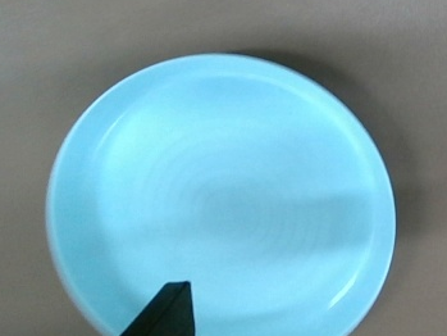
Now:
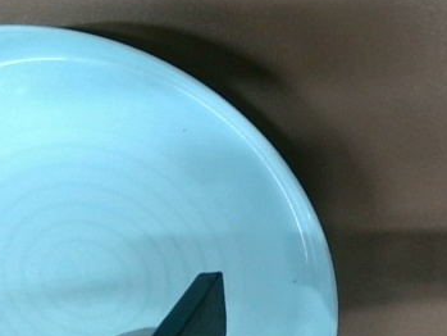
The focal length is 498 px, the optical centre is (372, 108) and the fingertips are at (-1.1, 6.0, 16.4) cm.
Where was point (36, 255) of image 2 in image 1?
[199, 200]
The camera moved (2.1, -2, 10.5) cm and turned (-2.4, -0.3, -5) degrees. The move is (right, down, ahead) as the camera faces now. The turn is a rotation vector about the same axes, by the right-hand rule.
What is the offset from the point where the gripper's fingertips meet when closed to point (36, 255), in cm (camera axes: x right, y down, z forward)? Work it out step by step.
Match in image 1: (199, 200)
Lens distortion: small
Without the rotation = (199, 200) rotated by (2.4, 0.3, 5) degrees = (197, 163)
Shift in x = 197 - 36 = 161 px
Pixels from centre = 197 - 372 = -175 px
Depth = (focal length * move right - pixels from centre * move ahead) / shift = (498 * 2.1 - (-175) * 10.5) / 161 = (1045.8 - (-1837.5)) / 161 = 2883.3 / 161 = 17.9 cm
Right of the camera ≈ -12.2 cm
Down from the camera ≈ 5.4 cm
Offset = (right, down, depth) - fingertips = (-12.2, 5.4, 17.9) - (-1.1, 6.0, 16.4) = (-11.1, -0.6, 1.5) cm
Between the fingers? no
